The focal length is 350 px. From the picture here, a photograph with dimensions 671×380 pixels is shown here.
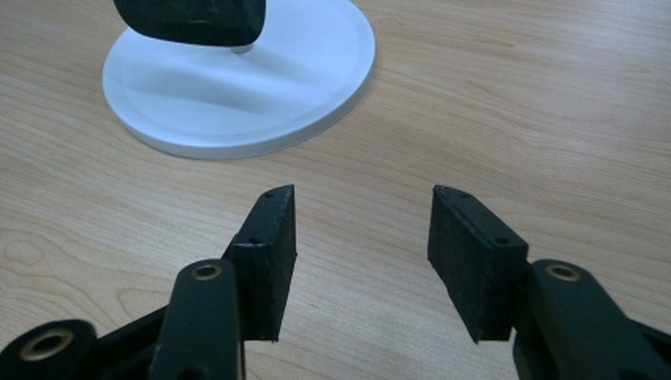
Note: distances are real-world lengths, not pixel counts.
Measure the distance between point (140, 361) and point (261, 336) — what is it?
2.5 centimetres

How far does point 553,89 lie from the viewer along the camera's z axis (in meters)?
0.246

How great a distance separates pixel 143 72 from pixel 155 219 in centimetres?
12.7

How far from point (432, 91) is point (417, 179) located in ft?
0.263

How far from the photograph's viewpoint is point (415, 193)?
0.664 feet

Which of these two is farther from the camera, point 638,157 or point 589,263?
point 638,157

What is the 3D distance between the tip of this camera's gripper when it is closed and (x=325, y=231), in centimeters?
8.1

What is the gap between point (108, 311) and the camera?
0.170 metres

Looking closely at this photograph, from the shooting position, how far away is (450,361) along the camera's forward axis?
153mm

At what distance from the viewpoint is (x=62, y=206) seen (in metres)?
0.205

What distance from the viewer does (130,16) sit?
0.196 m

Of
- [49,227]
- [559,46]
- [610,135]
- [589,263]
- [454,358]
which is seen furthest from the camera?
[559,46]

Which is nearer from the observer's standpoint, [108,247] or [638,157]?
[108,247]

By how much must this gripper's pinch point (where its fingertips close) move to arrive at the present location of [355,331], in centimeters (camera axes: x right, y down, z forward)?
(0.1, 6.0, 4.9)

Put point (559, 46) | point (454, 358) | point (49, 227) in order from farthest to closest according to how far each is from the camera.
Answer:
point (559, 46) → point (49, 227) → point (454, 358)

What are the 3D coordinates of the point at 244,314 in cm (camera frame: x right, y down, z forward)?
(-1.9, 2.7, 7.3)

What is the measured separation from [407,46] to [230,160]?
16.9 centimetres

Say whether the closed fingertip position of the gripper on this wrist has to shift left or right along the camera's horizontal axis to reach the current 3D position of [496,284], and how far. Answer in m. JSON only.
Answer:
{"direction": "right", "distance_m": 0.025}

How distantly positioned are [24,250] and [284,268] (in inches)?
7.51

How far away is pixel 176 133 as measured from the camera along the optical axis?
0.221m

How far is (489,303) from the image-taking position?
7.4cm

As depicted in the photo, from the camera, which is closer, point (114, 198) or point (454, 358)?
point (454, 358)

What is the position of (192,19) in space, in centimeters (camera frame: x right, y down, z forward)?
(-7.9, -9.4, 18.9)

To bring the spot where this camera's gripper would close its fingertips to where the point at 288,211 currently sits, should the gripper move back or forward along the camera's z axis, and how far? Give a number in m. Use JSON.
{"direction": "back", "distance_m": 0.018}

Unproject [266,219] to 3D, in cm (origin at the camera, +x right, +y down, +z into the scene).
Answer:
(-1.7, 0.7, 8.5)

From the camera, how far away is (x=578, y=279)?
0.215ft

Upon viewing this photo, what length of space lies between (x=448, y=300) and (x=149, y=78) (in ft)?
0.820
